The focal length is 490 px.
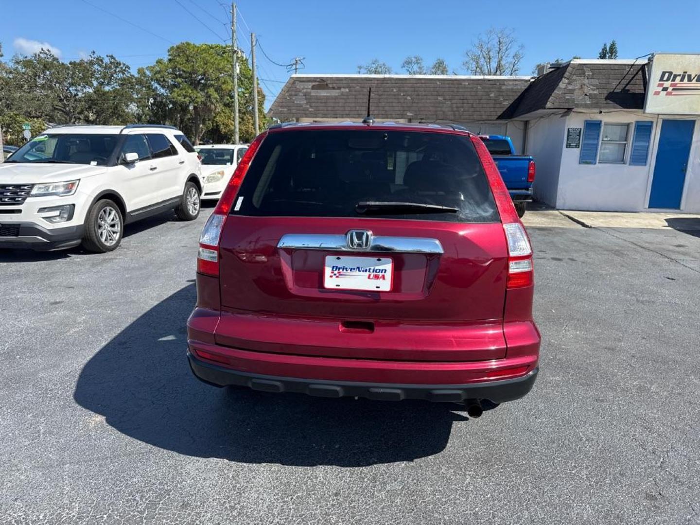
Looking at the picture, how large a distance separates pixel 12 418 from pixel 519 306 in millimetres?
3103

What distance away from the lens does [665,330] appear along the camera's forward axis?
4738 millimetres

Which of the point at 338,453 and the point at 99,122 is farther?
the point at 99,122

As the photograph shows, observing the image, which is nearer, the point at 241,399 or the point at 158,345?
the point at 241,399

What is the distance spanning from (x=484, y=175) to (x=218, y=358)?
170cm

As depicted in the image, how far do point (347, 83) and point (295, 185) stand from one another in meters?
16.4

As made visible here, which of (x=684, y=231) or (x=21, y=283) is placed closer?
(x=21, y=283)

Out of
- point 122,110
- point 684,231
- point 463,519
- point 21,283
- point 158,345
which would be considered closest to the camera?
point 463,519

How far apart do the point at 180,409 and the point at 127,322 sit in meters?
1.83

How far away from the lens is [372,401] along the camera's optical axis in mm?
3350

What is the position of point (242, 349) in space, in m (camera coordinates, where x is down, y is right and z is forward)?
(0.44, -0.54, 2.46)

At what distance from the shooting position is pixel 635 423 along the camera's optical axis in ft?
10.1

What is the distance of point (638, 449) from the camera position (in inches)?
111

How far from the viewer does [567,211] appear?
13617 millimetres

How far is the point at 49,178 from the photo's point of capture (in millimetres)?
6605

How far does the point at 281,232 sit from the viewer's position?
8.02 feet

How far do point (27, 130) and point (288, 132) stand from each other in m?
28.0

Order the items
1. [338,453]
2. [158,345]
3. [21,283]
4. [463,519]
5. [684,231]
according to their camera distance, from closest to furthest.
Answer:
[463,519]
[338,453]
[158,345]
[21,283]
[684,231]

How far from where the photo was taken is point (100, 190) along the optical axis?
23.4ft

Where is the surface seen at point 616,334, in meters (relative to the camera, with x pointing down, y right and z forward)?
(0.68, 2.51, 4.61)

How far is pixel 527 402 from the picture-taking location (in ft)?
10.9

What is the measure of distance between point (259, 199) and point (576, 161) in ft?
42.6

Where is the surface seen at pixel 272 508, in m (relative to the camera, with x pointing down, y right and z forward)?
(1.18, -0.37, 2.34)
